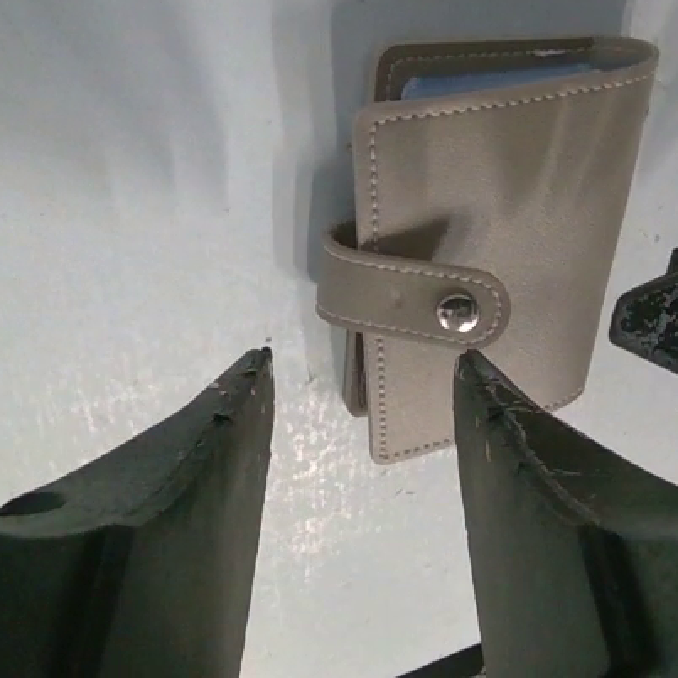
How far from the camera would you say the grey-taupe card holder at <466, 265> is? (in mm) 176 millimetres, roughly.
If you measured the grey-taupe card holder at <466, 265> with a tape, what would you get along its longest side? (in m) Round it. My estimate is 0.11 metres.
